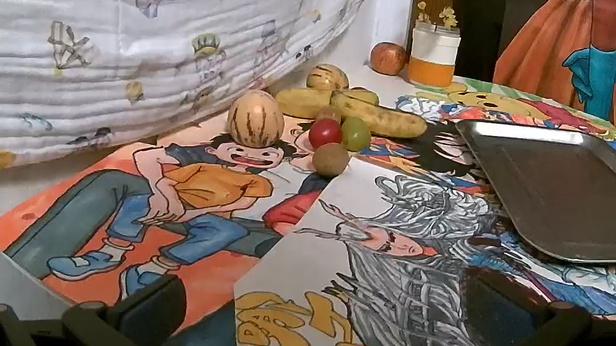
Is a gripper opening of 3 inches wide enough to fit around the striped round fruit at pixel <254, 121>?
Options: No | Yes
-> Yes
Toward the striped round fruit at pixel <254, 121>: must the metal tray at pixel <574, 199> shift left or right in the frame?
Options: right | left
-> left
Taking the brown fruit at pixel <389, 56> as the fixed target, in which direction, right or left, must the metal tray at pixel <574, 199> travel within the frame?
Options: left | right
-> left
